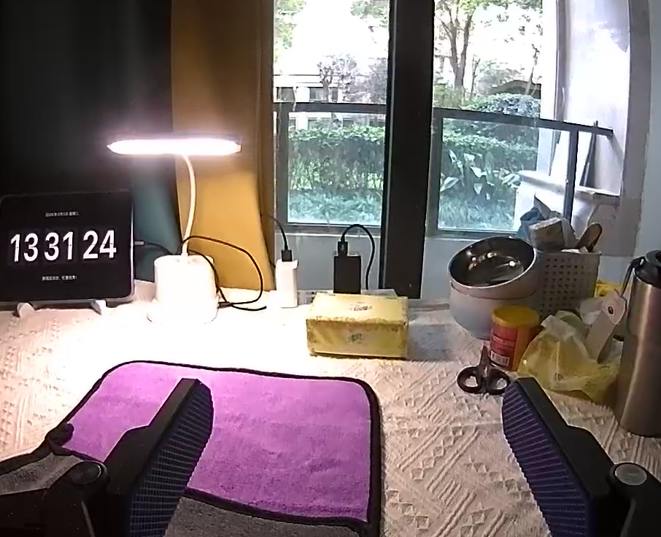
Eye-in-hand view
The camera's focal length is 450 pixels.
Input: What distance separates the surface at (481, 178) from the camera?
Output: Maybe 92.8 in.
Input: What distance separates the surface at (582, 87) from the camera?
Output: Maybe 85.5 in.
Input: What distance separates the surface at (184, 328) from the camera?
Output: Maybe 23.4 in.
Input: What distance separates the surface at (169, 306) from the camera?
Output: Maybe 25.1 in.
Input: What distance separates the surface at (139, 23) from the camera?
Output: Maybe 21.4 in.
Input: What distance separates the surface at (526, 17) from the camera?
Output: Maybe 79.8 in.
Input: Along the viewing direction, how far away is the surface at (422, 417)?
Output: 16.1 in.
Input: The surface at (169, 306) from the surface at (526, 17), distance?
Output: roughly 94.0 in
